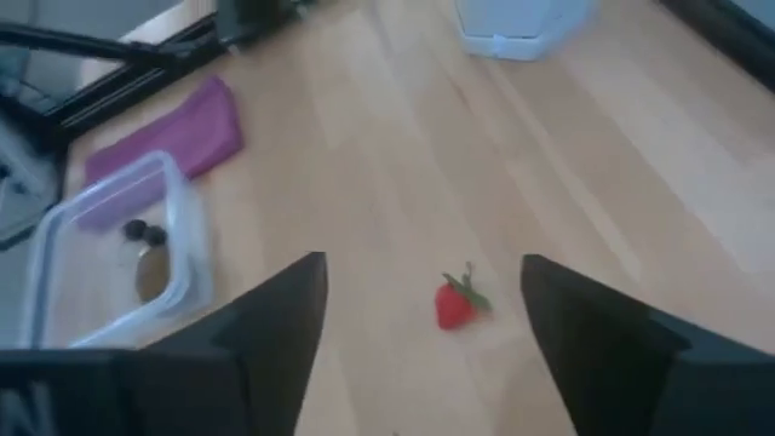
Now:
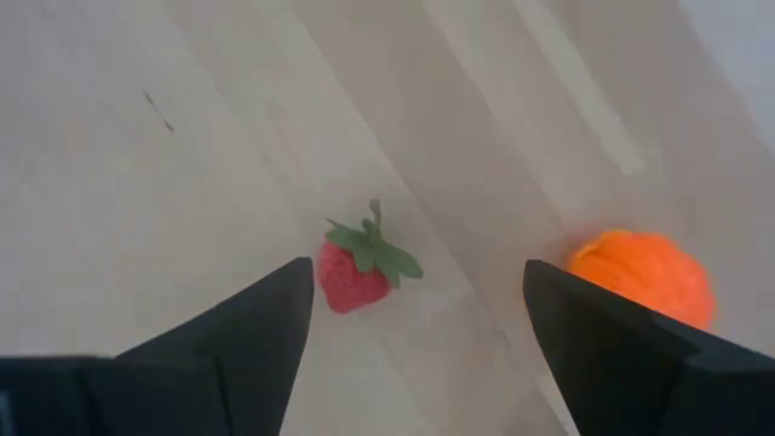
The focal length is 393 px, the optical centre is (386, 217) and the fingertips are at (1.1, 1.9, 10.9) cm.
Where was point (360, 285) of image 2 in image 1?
[456, 307]
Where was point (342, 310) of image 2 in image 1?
[444, 327]
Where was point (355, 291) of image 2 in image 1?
[454, 310]
